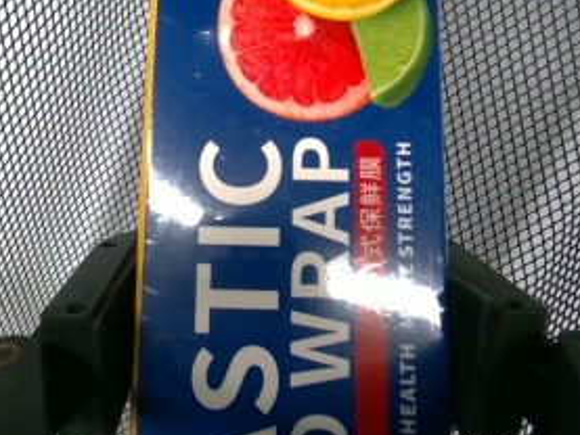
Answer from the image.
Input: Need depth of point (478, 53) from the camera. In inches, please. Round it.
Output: 7 inches
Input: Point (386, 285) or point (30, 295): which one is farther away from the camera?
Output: point (30, 295)
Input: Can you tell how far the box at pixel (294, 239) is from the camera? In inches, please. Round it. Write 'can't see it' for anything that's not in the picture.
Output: 3 inches
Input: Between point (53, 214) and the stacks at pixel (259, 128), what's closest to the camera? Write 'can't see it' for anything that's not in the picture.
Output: can't see it
